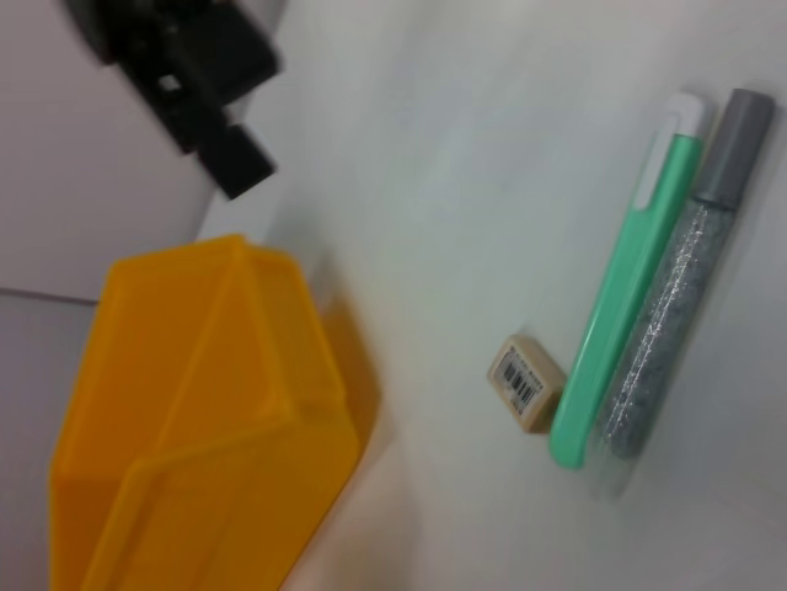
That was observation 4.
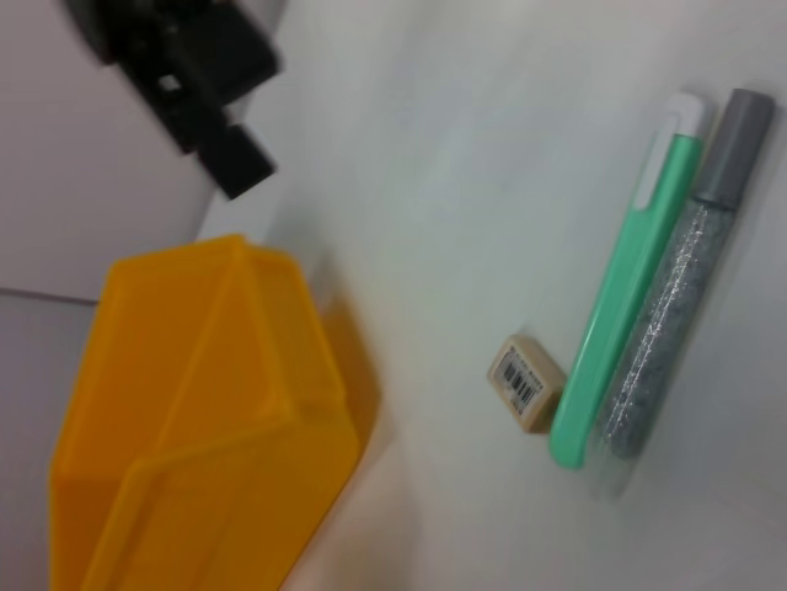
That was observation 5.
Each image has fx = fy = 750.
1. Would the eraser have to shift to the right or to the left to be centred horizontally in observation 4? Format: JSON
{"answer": "left"}
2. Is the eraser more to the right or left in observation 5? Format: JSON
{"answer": "right"}
